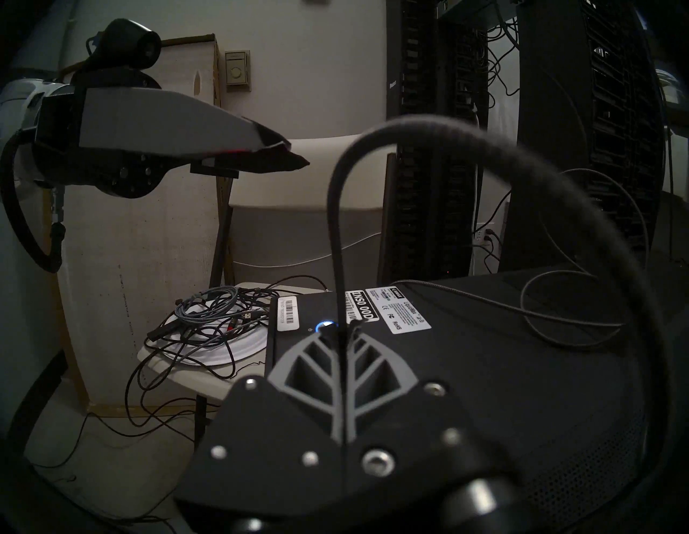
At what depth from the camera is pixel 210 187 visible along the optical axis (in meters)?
0.768

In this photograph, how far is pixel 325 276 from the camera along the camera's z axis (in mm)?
1079

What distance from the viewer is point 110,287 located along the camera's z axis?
0.744 meters

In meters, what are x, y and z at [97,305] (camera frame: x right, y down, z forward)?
(-0.809, 0.150, 0.742)

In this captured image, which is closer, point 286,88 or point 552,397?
point 552,397

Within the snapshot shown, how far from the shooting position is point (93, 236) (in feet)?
2.327

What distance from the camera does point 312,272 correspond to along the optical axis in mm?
1062

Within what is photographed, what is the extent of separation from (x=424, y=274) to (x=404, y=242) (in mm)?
157

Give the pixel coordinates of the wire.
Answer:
(337, 242)

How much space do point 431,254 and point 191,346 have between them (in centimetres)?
85.9

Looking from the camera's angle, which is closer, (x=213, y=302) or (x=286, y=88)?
(x=213, y=302)

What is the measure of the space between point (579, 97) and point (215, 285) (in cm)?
84.6

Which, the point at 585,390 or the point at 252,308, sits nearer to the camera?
the point at 585,390

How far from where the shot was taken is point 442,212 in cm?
97.9

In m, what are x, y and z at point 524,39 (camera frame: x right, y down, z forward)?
(0.291, -0.351, 0.321)

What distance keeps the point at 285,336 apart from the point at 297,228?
2.792 ft

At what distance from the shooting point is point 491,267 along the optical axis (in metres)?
1.264

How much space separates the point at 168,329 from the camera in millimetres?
492
